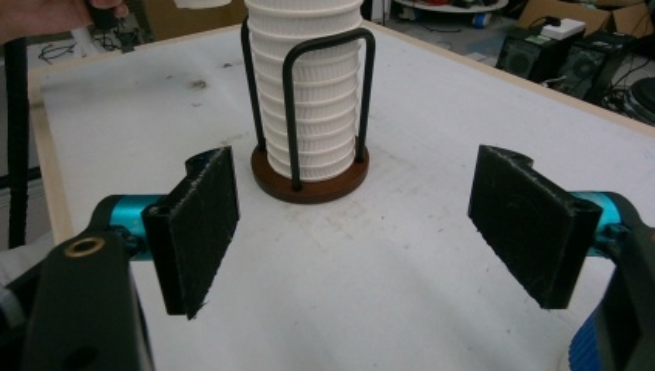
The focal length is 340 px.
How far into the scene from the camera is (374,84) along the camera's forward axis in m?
0.44

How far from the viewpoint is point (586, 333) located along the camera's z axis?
16.1cm

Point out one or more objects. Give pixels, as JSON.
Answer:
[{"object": "black wire holder", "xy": [309, 116]}]

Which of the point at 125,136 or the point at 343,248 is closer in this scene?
the point at 343,248

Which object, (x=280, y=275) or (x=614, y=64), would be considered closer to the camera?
(x=280, y=275)

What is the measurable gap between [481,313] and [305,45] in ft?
0.64

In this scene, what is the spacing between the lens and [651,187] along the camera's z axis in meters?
0.29

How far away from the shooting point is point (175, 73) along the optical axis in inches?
18.41

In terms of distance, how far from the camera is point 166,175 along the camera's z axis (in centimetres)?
30.4

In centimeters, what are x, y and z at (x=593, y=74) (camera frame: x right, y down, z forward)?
(113.0, -46.6, 141.2)

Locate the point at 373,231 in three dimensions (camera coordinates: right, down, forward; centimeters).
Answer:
(3.4, 3.5, 25.4)

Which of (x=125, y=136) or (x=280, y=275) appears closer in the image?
(x=280, y=275)

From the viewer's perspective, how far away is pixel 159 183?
29.5cm

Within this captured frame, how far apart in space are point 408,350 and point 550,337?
0.09 meters

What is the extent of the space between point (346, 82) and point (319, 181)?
3.28 inches

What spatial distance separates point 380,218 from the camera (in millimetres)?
264

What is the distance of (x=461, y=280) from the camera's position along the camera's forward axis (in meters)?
0.22

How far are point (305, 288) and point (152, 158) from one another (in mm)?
208
